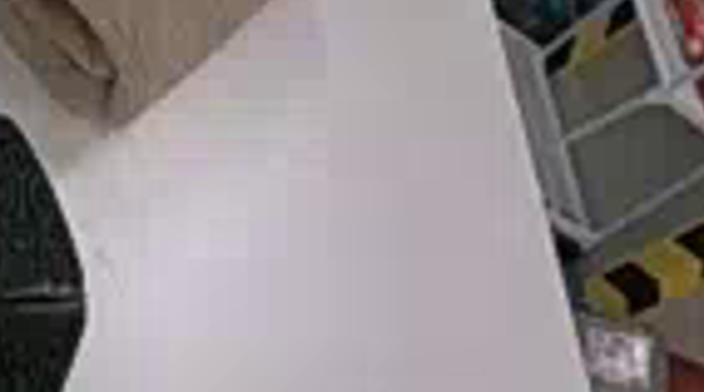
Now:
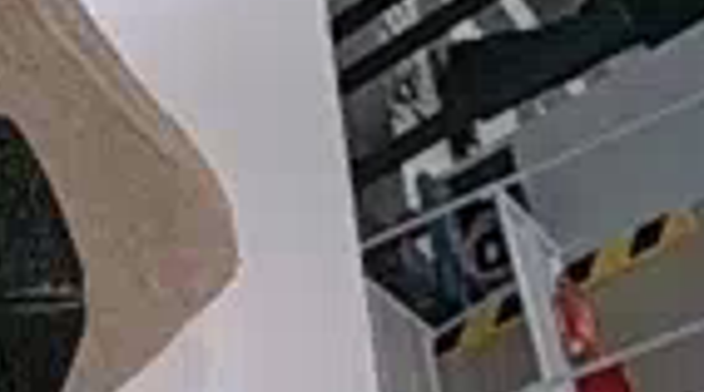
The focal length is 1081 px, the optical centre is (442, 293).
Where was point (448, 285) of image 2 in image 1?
[553, 1]
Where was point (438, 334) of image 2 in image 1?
[548, 53]
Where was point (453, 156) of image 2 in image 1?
out of view
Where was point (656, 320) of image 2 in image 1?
out of view
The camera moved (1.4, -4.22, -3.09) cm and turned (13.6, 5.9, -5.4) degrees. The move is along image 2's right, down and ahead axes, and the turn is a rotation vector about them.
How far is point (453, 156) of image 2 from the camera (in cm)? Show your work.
Match in image 1: out of view, so can't triangulate
Depth: about 362.1 cm
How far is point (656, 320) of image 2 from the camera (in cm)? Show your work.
Match in image 1: out of view, so can't triangulate
Depth: about 244.3 cm
